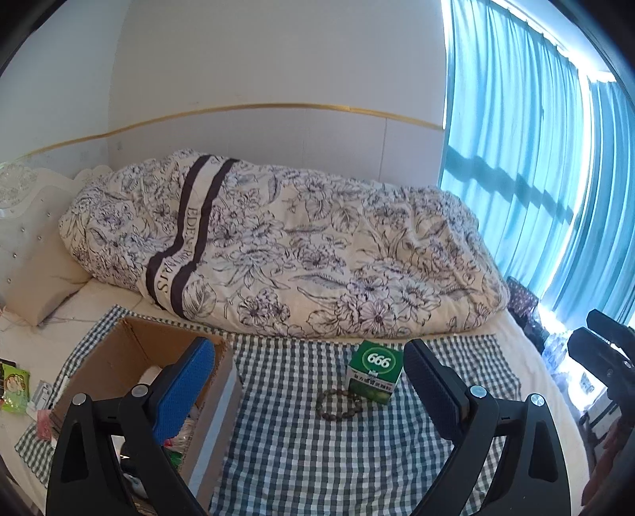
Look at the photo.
Q: How far is the checked cloth located at 302,449 from where the picture was taken? Use centimeters.
A: approx. 31.5 cm
Q: Work out how far the point at 353,98 is from the camera's viewpoint. Use centimeters.
A: approx. 94.9 cm
Q: Check whether the distance from the camera to the rolled quilt located at 278,246 is below 100 cm. (yes/no)
A: yes
Q: Give the 3D distance separating the checked cloth located at 302,449 and the rolled quilt located at 278,246. Use centimeters.
A: approx. 52.4 cm
Q: How far does the camera sit from the point at 247,315? Use centimeters.
A: approx. 51.5 cm
Q: Note to self: check how much farther the point at 184,252 is from the camera than the point at 308,326. Use centimeters.
A: approx. 17.4 cm
Q: Does the point at 314,328 fall at a range of less than 100 cm from the camera? (yes/no)
A: yes
